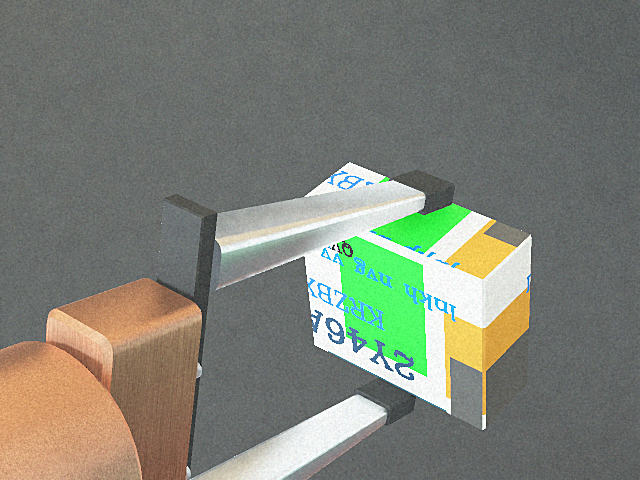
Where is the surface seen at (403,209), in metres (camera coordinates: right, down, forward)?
(0.027, -0.010, 0.409)

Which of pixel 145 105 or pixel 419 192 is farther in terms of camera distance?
pixel 145 105

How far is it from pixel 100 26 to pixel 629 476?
881 mm

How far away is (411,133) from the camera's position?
5.371 feet

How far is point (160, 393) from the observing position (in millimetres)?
335

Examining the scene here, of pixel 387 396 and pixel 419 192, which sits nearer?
pixel 419 192

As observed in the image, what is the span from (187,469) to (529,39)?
4.591ft

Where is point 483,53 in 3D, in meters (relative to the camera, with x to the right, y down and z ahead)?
(0.217, -0.247, 1.672)

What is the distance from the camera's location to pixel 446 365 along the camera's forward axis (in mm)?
437

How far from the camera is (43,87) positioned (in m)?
1.617

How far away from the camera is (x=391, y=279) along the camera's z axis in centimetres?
43.2

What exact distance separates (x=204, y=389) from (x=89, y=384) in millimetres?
1239

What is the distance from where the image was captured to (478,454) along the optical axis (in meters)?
1.542

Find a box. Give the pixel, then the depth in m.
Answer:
(428, 304), 0.426 m

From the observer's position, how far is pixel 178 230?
0.338 m

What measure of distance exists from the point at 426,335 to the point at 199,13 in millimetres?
1280

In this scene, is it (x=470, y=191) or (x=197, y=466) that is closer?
(x=197, y=466)

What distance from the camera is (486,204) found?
162.1 cm
